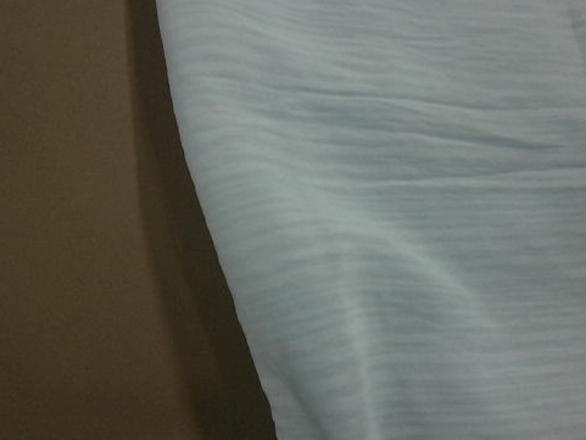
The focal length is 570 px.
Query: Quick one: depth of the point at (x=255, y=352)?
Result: 6.6 in.
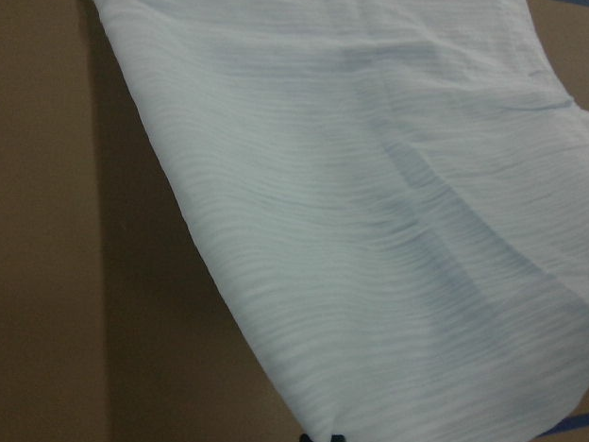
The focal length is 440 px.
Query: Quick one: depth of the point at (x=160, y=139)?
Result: 8.4 in.
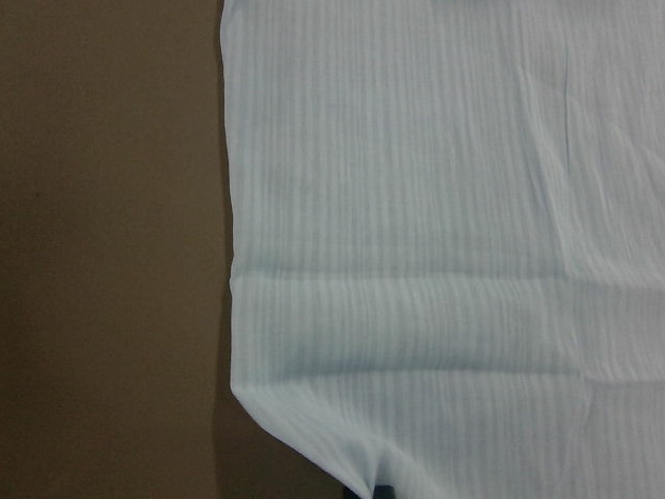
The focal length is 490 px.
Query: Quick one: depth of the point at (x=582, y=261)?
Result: 8.7 in.
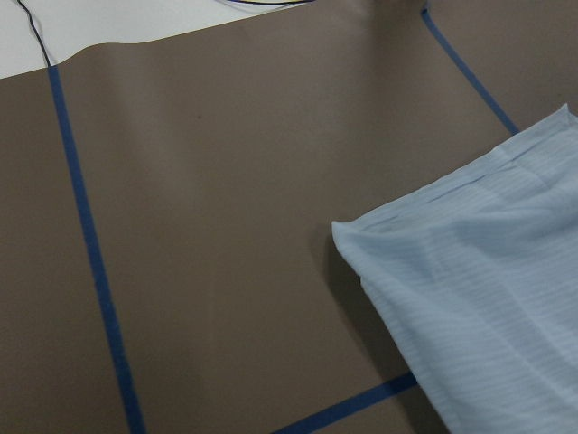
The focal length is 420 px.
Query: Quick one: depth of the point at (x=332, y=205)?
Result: 14.3 in.
